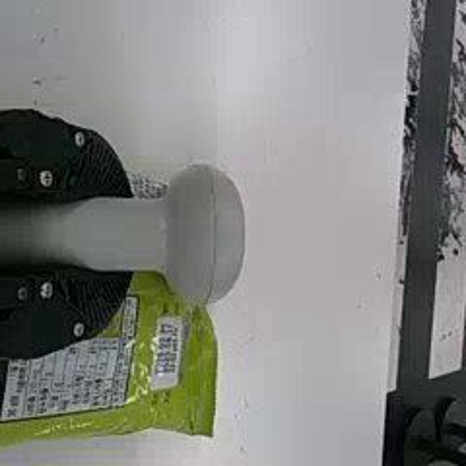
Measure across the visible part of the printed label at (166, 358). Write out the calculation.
True span: about 3.9 cm
Endpoints: (164, 386), (171, 316)
Apparent span = sqrt((171 - 164)^2 + (386 - 316)^2) = 70 px
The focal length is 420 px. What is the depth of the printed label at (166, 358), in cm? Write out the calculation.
Distance from the camera = focal length * true span / apparent span = 420 * 3.9 / 70 = 23.4 cm
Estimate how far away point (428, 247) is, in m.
2.135
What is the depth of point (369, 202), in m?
0.452
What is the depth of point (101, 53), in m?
0.260
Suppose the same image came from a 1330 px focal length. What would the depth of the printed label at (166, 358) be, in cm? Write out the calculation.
Distance from the camera = focal length * true span / apparent span = 1330 * 3.9 / 70 = 74.1 cm
